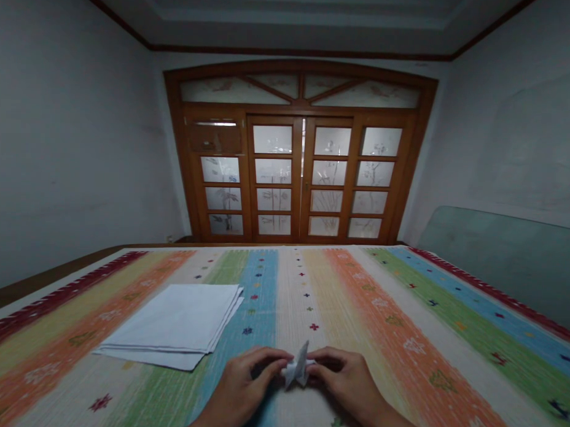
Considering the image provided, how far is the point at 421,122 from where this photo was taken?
189.3 centimetres

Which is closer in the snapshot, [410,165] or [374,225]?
[410,165]

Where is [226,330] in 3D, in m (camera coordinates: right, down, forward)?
(-0.128, 0.343, 0.420)

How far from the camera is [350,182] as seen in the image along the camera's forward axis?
2.182m

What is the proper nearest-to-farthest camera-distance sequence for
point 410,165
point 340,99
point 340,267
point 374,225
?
point 340,267 → point 340,99 → point 410,165 → point 374,225

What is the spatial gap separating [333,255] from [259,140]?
692.4cm

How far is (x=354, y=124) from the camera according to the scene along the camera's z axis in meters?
1.979

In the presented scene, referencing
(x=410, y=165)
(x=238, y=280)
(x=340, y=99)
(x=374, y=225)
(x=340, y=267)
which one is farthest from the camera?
(x=374, y=225)

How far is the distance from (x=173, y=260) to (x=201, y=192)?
1740 mm

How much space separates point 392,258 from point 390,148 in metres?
1.837

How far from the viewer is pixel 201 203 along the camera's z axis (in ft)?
7.818

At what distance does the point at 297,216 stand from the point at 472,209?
172.0cm

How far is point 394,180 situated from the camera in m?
2.188

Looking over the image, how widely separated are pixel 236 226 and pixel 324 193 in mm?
1295

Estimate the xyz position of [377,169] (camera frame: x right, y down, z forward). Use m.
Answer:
(1.066, -0.669, 2.139)

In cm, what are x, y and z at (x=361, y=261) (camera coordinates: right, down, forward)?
(31.4, 26.1, 76.1)

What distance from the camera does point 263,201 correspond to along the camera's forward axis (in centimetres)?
240.0

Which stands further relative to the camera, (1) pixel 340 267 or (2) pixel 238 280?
(1) pixel 340 267

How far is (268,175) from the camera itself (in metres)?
2.165

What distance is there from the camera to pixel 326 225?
8.256ft

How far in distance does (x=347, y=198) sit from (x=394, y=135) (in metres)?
0.985

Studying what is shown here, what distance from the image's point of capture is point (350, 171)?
2.140m

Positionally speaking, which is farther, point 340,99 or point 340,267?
point 340,99
